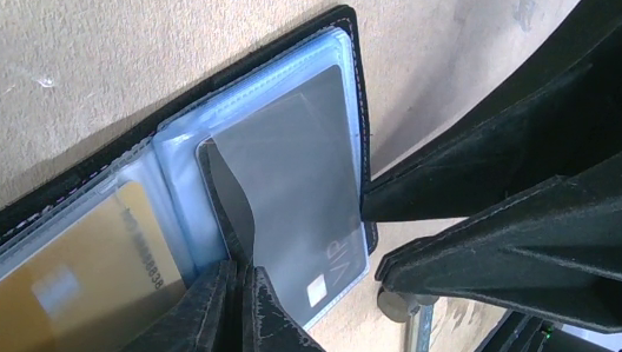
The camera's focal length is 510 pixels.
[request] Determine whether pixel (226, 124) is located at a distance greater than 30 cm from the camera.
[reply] no
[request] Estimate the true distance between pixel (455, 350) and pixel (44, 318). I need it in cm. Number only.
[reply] 31.0
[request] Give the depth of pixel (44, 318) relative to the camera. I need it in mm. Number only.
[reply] 101
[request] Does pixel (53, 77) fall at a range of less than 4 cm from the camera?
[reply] no
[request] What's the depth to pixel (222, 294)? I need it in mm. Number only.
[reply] 113
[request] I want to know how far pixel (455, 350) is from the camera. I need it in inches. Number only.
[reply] 13.9
